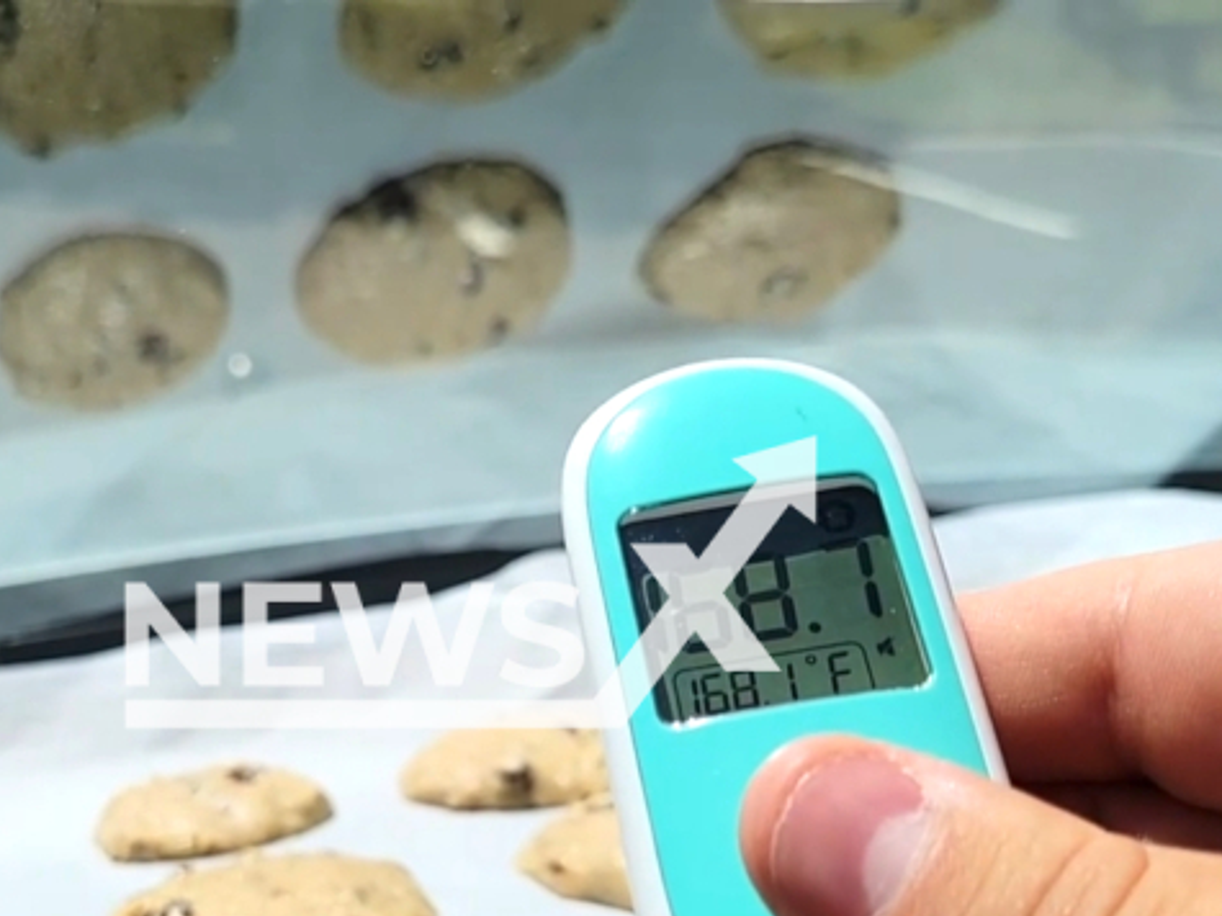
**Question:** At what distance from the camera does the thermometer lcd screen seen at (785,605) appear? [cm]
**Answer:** 23.6

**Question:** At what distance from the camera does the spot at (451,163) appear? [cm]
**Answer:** 43.6

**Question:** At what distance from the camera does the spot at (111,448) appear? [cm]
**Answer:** 44.6

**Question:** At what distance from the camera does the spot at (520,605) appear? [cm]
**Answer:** 45.6

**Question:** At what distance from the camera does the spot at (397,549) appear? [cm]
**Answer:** 46.9

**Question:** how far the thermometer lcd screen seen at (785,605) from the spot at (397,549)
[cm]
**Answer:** 23.9

